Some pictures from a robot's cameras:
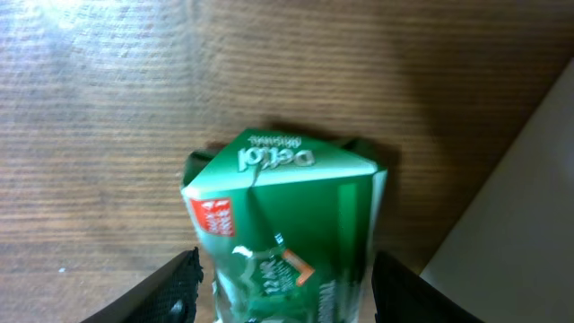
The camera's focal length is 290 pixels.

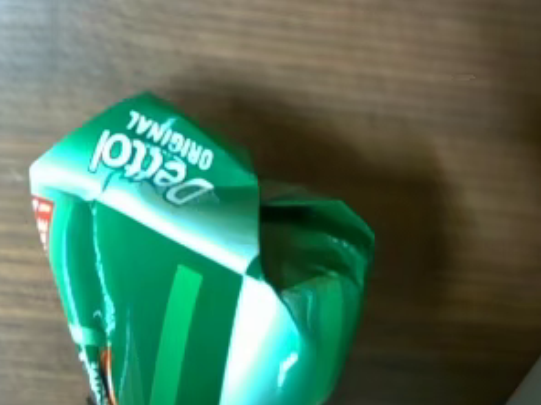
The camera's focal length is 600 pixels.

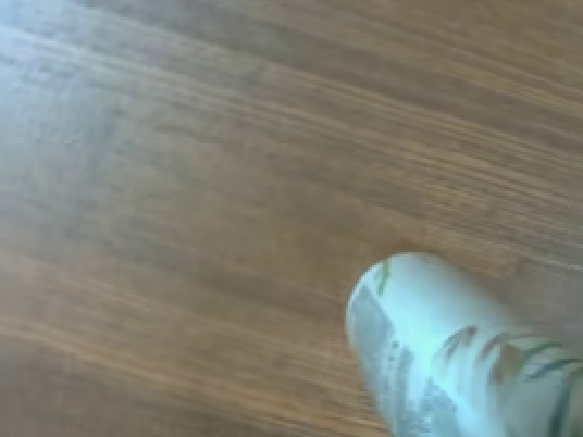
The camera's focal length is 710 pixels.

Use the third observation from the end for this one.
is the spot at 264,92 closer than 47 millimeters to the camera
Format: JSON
{"estimate": false}
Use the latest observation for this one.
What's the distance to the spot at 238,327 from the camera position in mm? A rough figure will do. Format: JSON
{"estimate_mm": 290}
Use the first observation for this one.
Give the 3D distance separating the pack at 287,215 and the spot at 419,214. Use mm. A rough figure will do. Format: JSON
{"estimate_mm": 69}
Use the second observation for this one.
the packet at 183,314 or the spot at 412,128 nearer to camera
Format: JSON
{"estimate": "packet at 183,314"}
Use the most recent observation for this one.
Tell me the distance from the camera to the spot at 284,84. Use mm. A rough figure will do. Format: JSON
{"estimate_mm": 277}
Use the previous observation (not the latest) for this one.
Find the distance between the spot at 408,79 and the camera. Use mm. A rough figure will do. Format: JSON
{"estimate_mm": 107}
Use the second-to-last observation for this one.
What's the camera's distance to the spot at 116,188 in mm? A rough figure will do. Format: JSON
{"estimate_mm": 72}
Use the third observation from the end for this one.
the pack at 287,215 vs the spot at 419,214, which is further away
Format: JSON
{"estimate": "spot at 419,214"}
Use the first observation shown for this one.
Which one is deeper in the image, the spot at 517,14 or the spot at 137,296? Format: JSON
{"estimate": "spot at 517,14"}
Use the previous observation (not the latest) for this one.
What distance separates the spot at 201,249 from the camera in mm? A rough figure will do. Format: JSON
{"estimate_mm": 68}
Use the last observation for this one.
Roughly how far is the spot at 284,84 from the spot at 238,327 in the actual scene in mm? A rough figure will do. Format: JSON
{"estimate_mm": 97}
